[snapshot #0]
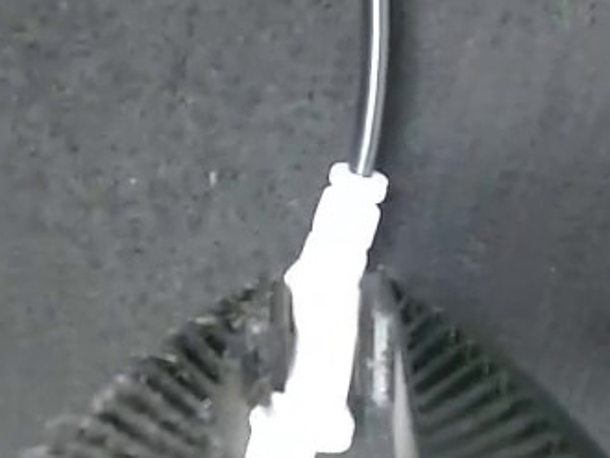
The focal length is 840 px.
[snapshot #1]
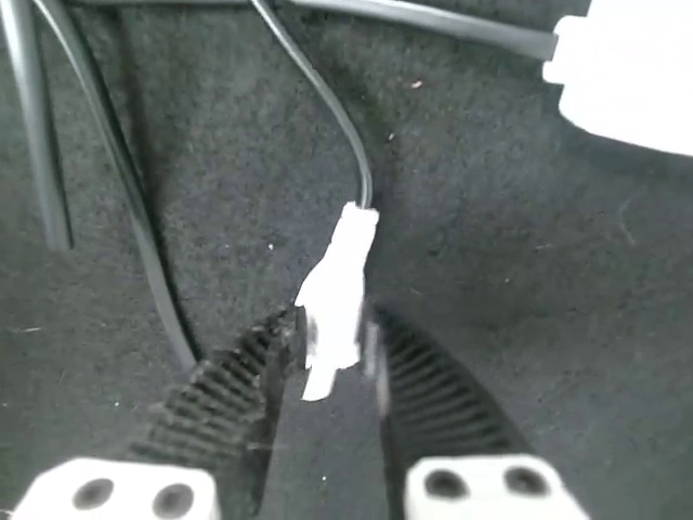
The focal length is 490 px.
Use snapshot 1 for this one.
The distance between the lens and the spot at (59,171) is 112 millimeters.
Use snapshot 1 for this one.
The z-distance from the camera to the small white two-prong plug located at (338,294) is 123 millimeters.
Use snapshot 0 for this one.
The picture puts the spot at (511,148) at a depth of 118 millimeters.
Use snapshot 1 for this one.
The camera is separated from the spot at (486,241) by 127 millimeters.
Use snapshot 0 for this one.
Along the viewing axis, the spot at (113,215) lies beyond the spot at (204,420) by 28 millimeters.
